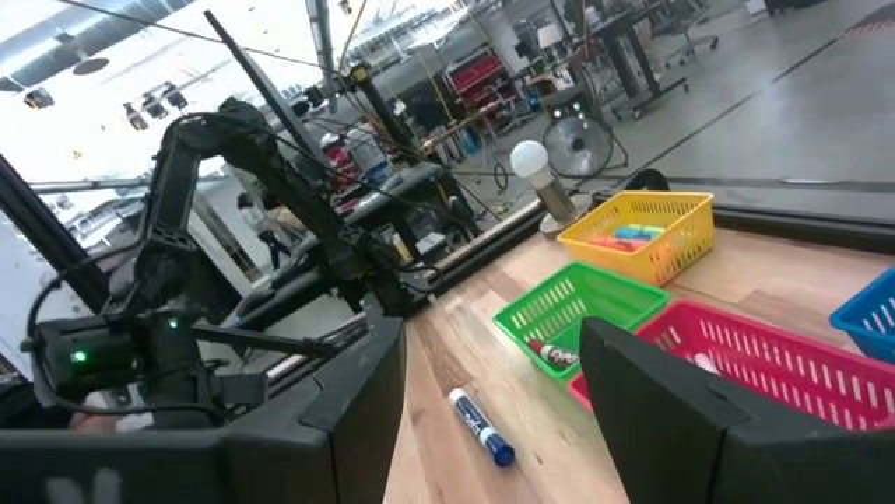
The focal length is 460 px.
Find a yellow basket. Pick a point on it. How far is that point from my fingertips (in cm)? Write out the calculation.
Where the fingertips would meet: pixel (493, 331), depth ≈ 10.9 cm
Yellow basket: pixel (676, 245), depth ≈ 44.7 cm
Forward = object depth − fingertip depth = 44.7 − 10.9 = 33.8 cm
Right of the fingertips ≈ 21.4 cm
Down from the fingertips ≈ -2.7 cm
Total distance = √(forward² + right² + down²) = √(33.8² + 21.4² + (-2.7)²) = 40.1 cm
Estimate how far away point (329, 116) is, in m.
1.454
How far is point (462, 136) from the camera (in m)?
4.022
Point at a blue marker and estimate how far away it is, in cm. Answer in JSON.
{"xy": [501, 452], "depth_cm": 36.3}
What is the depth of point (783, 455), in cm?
4.9
